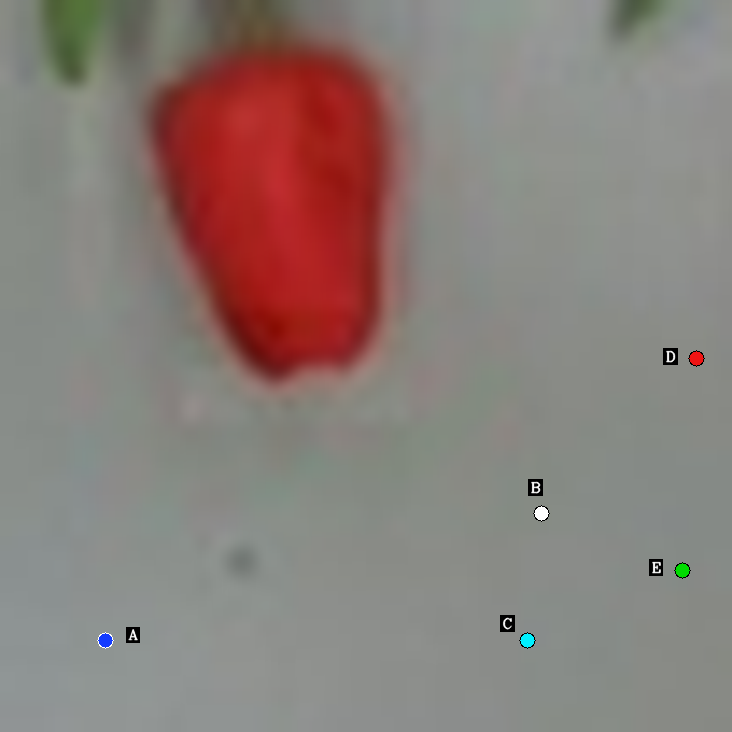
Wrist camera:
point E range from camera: 33.8cm.
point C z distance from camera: 34.2cm.
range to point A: 34.1cm.
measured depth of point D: 32.8cm.
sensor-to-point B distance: 33.5cm.
